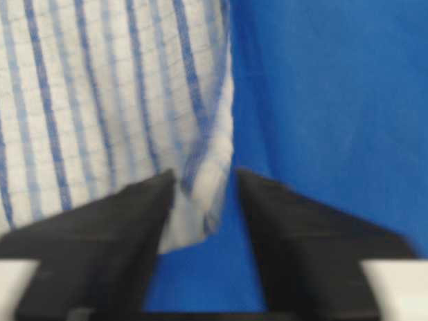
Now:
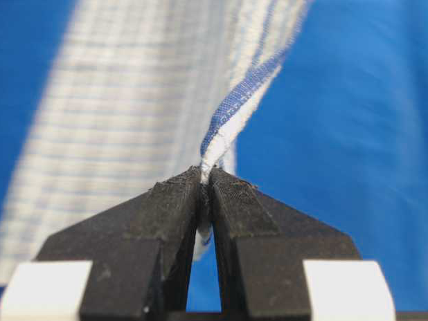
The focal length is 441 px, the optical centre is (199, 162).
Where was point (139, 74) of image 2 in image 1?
out of view
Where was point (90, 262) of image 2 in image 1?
on the gripper
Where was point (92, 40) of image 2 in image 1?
out of view
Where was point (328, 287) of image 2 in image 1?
on the gripper
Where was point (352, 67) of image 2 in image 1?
out of view
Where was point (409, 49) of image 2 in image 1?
out of view
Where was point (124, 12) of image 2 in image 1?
out of view
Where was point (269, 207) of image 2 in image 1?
on the gripper
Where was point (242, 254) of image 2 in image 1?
on the gripper
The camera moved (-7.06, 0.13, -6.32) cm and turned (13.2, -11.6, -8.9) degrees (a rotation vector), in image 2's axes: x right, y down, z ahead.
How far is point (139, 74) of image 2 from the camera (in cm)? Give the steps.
In image 1: out of view, so can't triangulate
Depth by eye ≈ 34.7 cm
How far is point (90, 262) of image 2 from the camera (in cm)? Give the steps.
In image 1: it moves with the camera, so can't triangulate
Depth by eye ≈ 7.9 cm
